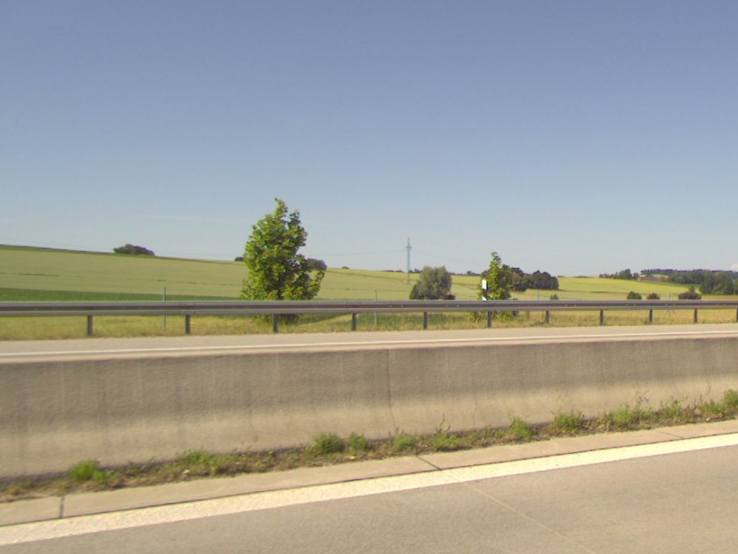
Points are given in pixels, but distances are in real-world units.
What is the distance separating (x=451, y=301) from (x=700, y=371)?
42.8ft

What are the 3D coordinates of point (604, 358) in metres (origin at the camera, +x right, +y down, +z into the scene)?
(2.42, 0.81, 7.57)

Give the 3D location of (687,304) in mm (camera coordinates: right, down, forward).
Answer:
(10635, 881, 24215)

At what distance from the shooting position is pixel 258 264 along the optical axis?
24.2m

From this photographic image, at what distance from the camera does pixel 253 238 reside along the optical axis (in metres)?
23.8

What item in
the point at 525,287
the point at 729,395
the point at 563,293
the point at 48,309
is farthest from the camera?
the point at 525,287

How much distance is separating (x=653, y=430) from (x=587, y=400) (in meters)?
0.75

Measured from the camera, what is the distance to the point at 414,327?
19.0 m

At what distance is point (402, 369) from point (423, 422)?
470 millimetres

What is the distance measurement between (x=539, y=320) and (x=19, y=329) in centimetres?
1289

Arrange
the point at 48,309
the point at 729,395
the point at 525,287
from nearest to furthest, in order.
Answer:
the point at 729,395, the point at 48,309, the point at 525,287

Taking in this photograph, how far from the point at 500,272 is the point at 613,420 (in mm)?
23282

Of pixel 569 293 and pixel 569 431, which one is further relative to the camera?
pixel 569 293

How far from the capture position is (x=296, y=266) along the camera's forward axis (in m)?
24.4

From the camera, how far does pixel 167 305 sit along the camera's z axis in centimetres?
1832

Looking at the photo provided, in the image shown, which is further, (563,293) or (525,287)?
(525,287)

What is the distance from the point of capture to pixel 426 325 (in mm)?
19674

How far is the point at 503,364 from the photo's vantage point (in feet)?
23.2

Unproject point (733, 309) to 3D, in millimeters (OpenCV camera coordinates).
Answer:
(12652, 1103, 24980)

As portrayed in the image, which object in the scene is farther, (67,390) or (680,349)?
(680,349)

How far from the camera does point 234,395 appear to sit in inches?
243

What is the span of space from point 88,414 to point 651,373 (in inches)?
208

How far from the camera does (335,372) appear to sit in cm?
650
